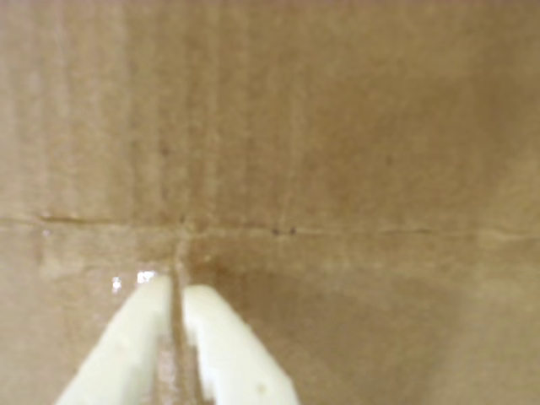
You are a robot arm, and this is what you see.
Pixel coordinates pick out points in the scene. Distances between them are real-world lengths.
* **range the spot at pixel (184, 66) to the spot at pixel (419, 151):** 1.5 inches
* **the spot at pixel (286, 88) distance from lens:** 4.4 inches
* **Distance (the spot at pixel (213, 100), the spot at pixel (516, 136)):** 1.9 inches
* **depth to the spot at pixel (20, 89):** 4.4 inches
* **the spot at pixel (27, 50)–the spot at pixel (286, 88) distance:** 1.5 inches
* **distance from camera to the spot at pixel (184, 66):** 4.4 inches
